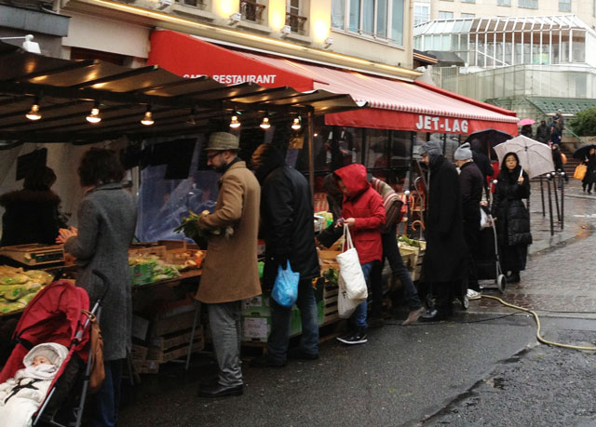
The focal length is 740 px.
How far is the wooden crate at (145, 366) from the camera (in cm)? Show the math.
Edges: (132, 366), (159, 366)
Physical size ≈ 23.3 cm
Size in the image = 159 - 132 = 27 px
Depth = focal length * physical size / size in the image = 740 * 23.3 / 27 = 638.6 cm
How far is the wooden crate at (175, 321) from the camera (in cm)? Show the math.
Edges: (150, 327), (194, 316)
Physical size ≈ 40.4 cm
Size in the image = sqrt((194 - 150)^2 + (327 - 316)^2) = 45 px
Depth = focal length * physical size / size in the image = 740 * 40.4 / 45 = 664.4 cm
